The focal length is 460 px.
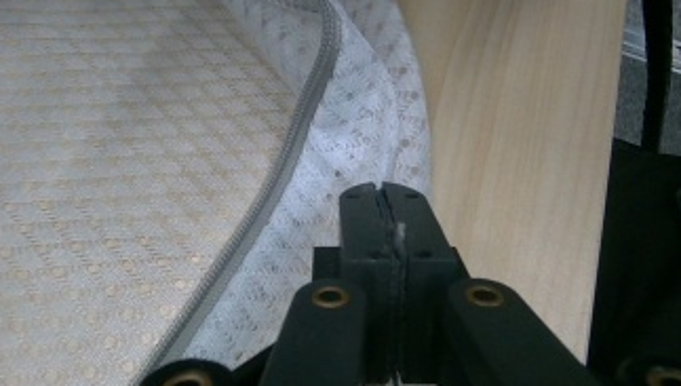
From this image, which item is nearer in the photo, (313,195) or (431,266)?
(431,266)

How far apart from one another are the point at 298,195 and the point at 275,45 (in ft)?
0.152

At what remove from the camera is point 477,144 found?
12.7 cm

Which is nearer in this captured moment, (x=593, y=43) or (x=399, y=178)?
(x=399, y=178)

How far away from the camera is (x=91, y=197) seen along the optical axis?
11.5 cm

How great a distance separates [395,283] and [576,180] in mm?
74

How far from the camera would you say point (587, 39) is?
0.482 feet

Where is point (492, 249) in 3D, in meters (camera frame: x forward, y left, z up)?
(0.116, -0.038, -0.014)

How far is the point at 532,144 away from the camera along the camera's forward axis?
0.129 m

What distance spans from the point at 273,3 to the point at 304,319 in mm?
95

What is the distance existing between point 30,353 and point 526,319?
101mm

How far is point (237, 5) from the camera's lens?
0.137 metres

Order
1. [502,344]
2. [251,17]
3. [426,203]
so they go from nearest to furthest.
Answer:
[502,344] → [426,203] → [251,17]

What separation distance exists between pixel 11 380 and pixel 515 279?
0.379ft

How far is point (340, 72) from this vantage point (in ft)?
0.421

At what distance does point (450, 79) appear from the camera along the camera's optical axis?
0.443ft

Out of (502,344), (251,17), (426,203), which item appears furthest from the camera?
(251,17)

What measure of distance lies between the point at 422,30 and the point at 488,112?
0.034 m

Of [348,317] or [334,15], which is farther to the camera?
[334,15]

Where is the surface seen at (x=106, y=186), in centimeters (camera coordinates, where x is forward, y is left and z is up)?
(11.6, 6.0, 0.2)

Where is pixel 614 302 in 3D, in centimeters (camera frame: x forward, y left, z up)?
(15.6, -9.4, -3.8)

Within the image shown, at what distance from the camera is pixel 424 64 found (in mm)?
134

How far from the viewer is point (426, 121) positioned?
121 mm
